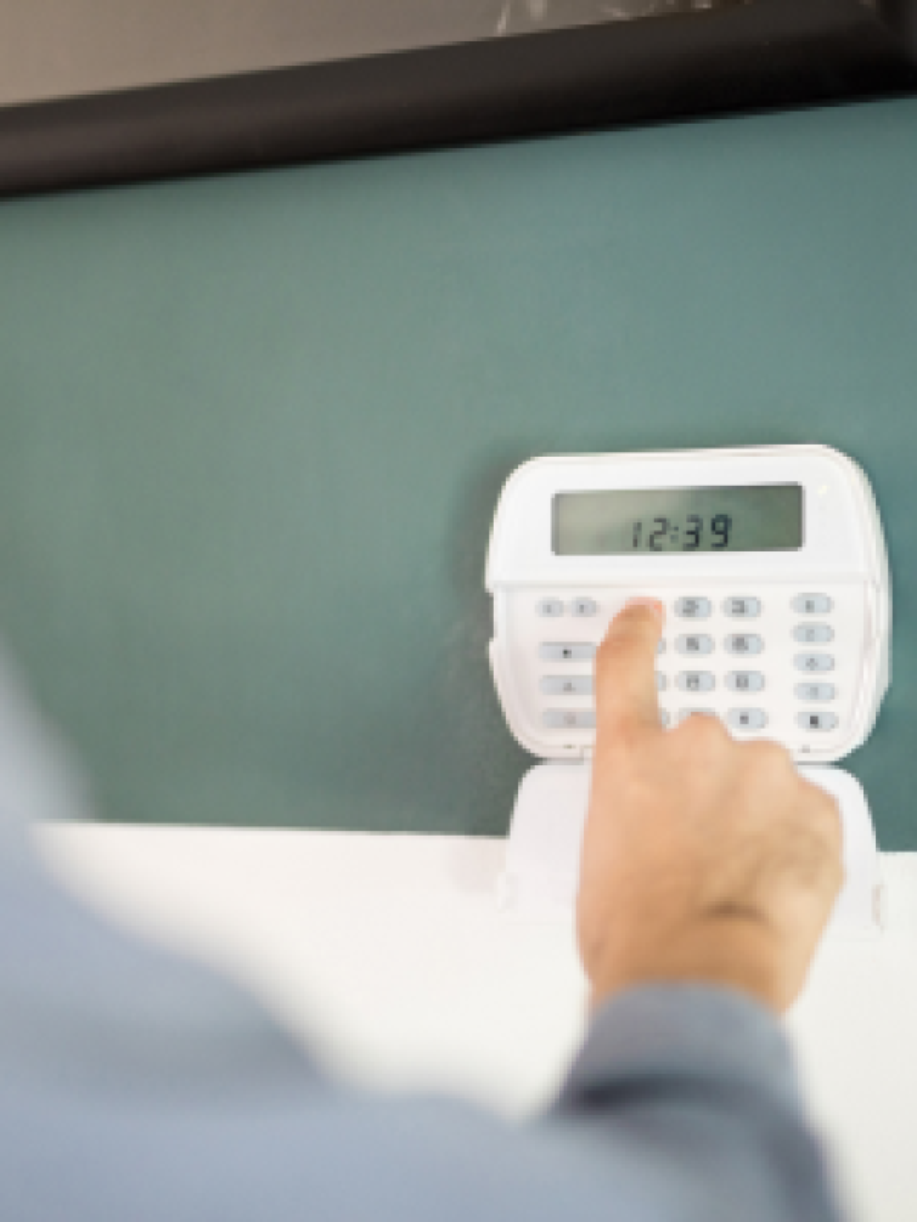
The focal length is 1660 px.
real length of the digital clock readout: 9.6 centimeters
the security alarm panel at (720, 637) physical width: 15.7 centimeters
the security alarm panel at (720, 637) distance to camera: 63.9 centimeters
